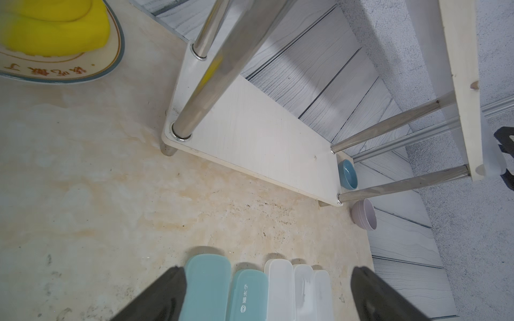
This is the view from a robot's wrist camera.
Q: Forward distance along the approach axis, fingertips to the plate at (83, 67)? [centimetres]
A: I'd say 21.3 centimetres.
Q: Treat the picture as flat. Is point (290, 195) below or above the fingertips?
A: Point (290, 195) appears above the fingertips in the picture.
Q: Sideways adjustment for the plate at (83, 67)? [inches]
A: 9.5 inches left, approximately.
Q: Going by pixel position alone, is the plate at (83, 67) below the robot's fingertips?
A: No.
